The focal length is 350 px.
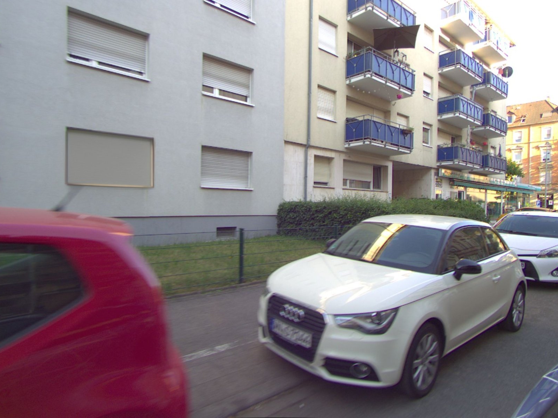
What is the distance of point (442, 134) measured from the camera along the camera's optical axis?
2228 centimetres

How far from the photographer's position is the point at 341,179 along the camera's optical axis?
15.4 meters

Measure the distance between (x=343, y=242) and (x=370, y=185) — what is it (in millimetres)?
13886

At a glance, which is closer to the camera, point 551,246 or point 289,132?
point 551,246

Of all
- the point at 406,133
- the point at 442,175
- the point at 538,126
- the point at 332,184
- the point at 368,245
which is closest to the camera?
the point at 368,245

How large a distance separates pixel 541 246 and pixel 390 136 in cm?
941

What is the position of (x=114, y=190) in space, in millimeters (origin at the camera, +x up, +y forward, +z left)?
(488, 9154, 4355)

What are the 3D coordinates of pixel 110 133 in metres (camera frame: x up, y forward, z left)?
(1.93, 9.21, 4.52)

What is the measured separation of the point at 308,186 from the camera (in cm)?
1406

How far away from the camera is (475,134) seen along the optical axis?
24793 mm

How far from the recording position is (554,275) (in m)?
6.72

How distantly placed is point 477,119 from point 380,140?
882 centimetres

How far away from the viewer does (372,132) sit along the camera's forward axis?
14.6 m

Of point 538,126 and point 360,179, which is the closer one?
point 360,179

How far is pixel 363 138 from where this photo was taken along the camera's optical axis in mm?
15065

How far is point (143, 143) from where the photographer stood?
32.2 ft

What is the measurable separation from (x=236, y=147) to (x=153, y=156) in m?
2.88

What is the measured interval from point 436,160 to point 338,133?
9.09 m

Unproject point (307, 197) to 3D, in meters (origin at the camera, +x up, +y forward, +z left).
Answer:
(0.46, 14.06, -1.17)

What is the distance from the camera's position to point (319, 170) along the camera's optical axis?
1492 cm

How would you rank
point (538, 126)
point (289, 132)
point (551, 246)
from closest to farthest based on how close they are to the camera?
point (551, 246) < point (289, 132) < point (538, 126)

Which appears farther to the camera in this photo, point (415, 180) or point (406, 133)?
point (415, 180)

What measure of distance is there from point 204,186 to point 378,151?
31.3 ft
